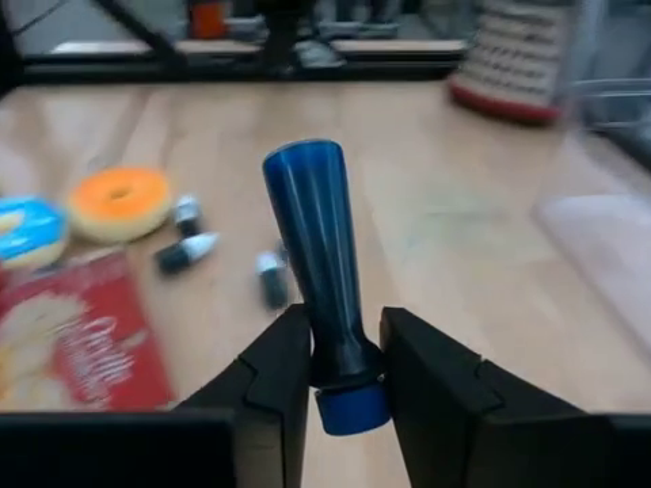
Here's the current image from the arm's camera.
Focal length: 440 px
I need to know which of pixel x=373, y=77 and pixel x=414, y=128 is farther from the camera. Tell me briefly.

The farther one is pixel x=373, y=77.

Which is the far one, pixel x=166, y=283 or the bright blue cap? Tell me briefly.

Pixel x=166, y=283 sits farther back.

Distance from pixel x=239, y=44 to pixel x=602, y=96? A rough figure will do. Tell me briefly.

I'd say 499 millimetres.

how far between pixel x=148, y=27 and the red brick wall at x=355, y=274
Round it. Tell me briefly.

I can't spot any red brick wall.

